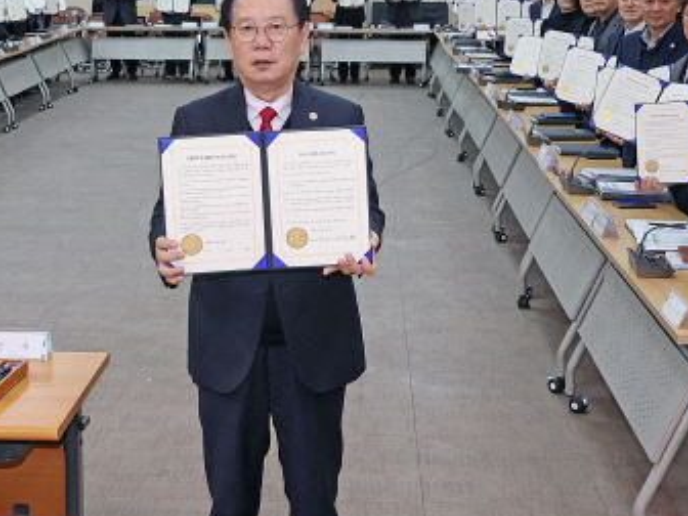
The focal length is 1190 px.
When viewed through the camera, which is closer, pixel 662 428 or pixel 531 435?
pixel 662 428

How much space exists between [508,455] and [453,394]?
57 cm

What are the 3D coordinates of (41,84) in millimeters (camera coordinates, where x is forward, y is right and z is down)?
(11954, -3106, -1778)

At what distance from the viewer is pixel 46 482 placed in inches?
110

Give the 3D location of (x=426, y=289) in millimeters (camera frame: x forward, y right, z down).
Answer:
(5978, 408, 155)

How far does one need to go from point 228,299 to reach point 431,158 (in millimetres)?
7128

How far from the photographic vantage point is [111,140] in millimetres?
10094

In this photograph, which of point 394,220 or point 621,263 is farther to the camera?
point 394,220

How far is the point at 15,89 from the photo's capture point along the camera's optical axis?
1111 centimetres

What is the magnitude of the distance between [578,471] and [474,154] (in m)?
6.00

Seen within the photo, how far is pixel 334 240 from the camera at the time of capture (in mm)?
2338

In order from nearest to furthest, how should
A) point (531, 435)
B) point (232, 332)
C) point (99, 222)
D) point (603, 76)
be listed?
point (232, 332), point (531, 435), point (603, 76), point (99, 222)

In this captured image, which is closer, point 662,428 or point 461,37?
point 662,428

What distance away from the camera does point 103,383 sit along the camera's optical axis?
15.0 ft

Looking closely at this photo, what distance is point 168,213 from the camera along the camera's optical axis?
229cm

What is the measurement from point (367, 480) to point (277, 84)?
1789 mm

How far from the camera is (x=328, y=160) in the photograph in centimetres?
232

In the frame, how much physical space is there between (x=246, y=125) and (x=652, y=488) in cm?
166

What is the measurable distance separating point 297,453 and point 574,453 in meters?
1.80

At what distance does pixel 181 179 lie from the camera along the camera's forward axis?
90.2 inches

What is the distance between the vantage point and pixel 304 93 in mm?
2471

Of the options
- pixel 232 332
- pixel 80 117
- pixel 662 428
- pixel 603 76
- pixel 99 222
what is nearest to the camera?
pixel 232 332

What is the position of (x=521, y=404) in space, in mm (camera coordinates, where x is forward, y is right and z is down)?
(4520, 653, 540)
